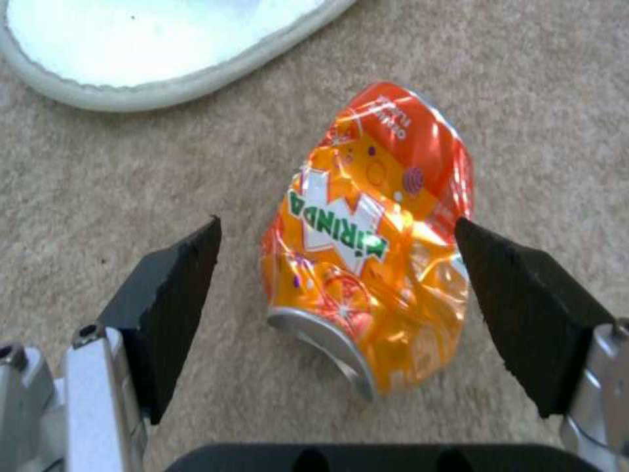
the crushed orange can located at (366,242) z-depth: 13.2 cm
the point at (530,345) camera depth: 9.0 cm
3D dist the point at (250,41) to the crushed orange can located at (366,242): 13.1 cm
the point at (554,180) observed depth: 21.4 cm
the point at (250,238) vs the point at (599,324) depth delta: 9.7 cm
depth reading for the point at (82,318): 14.7 cm
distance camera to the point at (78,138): 17.8 cm
